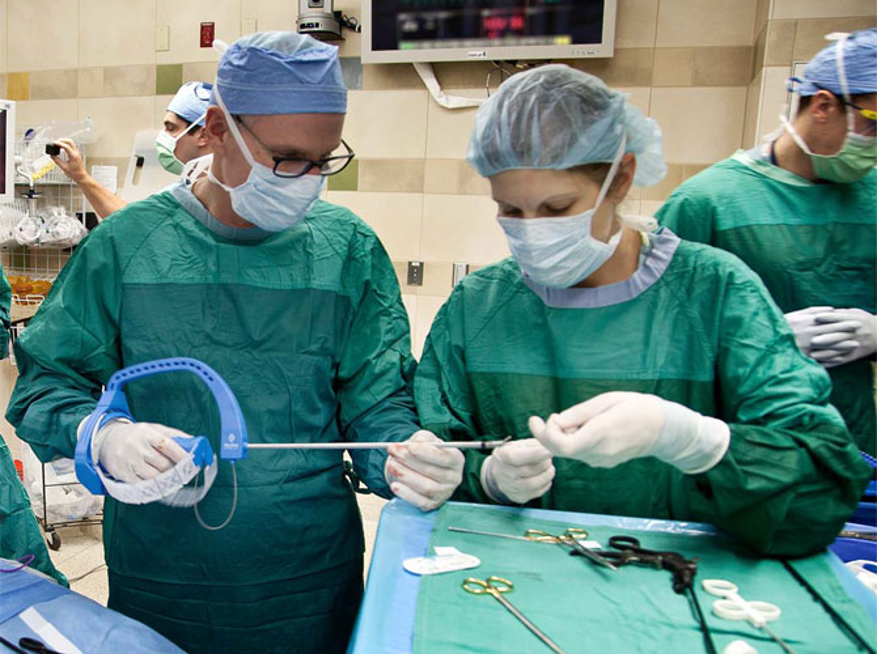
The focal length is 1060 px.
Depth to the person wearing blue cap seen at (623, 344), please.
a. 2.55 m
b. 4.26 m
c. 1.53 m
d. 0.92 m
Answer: c
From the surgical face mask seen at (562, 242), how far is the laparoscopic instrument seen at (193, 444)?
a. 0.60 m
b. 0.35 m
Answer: a
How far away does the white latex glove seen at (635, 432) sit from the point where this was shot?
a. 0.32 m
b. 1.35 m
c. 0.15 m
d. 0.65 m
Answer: b
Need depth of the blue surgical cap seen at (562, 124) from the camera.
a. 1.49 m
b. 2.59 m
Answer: a
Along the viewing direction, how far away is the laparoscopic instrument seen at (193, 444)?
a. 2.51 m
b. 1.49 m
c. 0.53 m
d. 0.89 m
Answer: b
